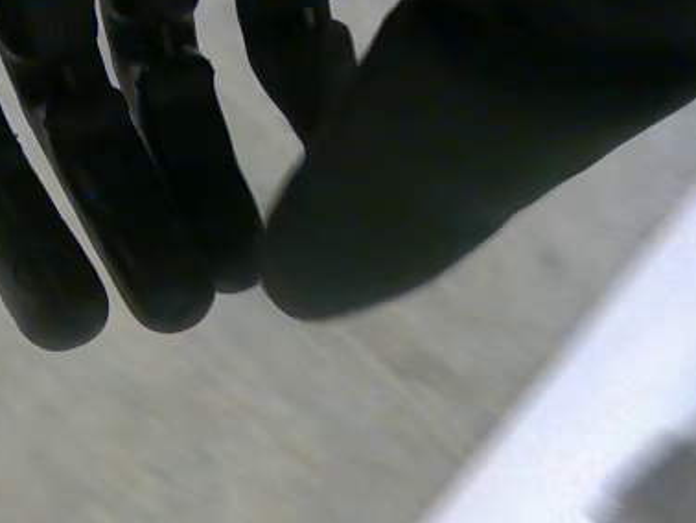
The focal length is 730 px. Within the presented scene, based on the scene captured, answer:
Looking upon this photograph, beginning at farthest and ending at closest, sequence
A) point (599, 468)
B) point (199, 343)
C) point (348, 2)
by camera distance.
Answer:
point (348, 2), point (199, 343), point (599, 468)

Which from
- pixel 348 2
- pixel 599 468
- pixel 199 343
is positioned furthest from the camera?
pixel 348 2

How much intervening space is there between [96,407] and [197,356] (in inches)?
3.93

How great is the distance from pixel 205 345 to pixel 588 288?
40.0 cm

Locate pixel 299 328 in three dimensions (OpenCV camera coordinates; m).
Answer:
(-0.046, 0.063, 0.671)

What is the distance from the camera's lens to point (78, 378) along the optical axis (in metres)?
0.597

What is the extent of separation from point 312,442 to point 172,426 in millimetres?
130

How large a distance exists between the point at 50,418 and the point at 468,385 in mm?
393

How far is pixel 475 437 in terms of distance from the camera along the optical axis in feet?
2.320

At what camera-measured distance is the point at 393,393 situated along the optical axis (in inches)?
27.11

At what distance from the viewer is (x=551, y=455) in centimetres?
61.0

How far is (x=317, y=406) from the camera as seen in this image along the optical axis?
0.662m

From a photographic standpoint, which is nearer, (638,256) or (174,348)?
(174,348)

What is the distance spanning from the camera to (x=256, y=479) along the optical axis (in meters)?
0.631

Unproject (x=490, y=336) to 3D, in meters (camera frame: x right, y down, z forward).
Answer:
(0.139, 0.075, 0.733)

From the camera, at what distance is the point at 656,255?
79.0 centimetres

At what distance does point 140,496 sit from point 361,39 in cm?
48.8

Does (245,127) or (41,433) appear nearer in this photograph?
(41,433)

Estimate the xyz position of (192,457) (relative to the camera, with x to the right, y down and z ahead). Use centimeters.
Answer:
(-13.7, 17.4, 61.6)

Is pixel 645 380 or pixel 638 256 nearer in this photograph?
pixel 645 380

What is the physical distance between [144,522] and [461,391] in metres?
0.323

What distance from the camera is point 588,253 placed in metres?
0.786

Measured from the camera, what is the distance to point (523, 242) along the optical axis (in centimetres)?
76.5
